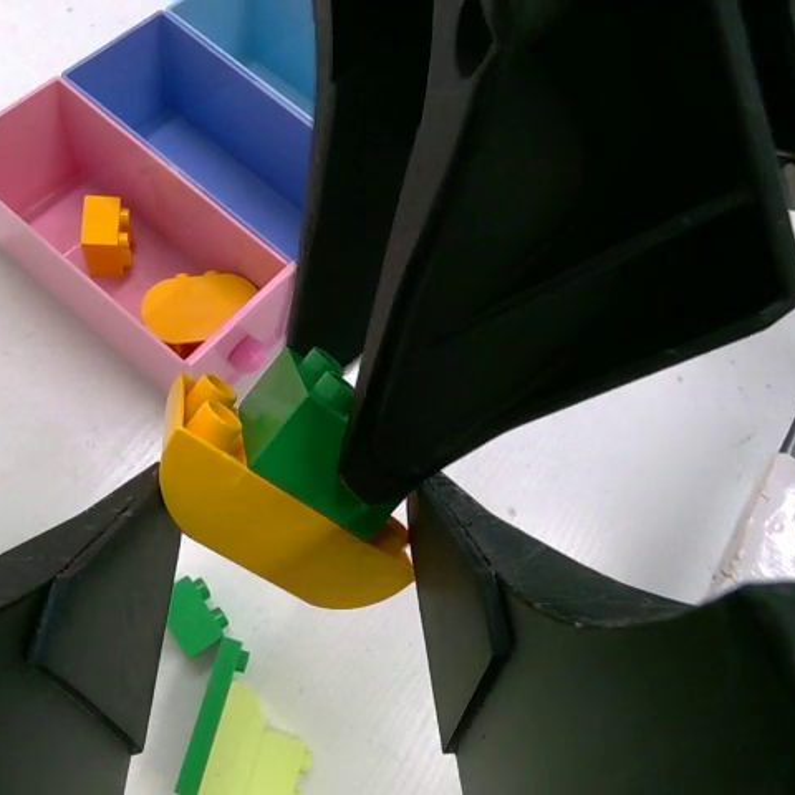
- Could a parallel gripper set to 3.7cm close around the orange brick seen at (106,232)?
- Yep.
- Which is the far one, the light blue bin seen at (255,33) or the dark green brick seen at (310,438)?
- The light blue bin.
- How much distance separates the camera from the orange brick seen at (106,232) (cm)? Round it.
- About 35cm.
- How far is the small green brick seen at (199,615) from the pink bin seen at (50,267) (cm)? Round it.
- About 18cm.
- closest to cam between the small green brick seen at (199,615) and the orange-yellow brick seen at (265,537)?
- The orange-yellow brick.
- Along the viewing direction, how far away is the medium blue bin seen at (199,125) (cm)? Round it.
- About 41cm.
